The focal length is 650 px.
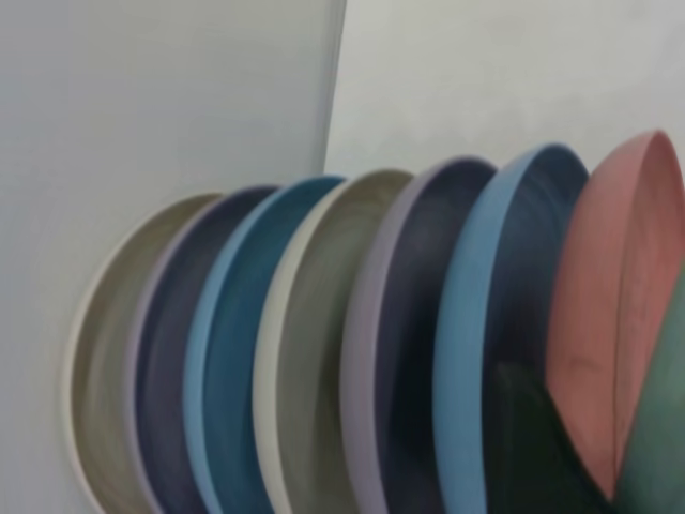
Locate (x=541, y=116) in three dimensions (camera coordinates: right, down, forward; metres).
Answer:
(0.127, -0.099, 0.439)

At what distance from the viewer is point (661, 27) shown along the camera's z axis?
411 mm

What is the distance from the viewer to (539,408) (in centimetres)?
10.8

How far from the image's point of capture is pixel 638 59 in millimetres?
413

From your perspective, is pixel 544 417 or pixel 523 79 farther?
pixel 523 79

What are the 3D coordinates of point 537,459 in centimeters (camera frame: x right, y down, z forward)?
(2.7, 2.8, 9.4)

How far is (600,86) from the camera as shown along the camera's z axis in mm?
422

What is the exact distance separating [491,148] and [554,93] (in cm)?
5.3

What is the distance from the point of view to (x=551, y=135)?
0.433 m

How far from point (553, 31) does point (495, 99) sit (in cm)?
5.8

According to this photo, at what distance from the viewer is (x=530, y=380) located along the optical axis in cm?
11.9

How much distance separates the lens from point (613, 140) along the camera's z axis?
1.348ft

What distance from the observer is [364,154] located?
503 mm

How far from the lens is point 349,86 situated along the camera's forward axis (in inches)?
20.69

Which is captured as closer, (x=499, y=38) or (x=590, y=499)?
(x=590, y=499)

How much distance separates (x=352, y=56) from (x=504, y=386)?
45.6 cm

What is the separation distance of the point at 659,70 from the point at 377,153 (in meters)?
0.195

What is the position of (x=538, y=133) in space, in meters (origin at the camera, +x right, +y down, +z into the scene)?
(0.125, -0.087, 0.438)

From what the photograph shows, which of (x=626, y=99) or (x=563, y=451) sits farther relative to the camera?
(x=626, y=99)

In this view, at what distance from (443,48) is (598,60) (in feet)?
0.374

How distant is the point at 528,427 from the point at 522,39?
0.413m
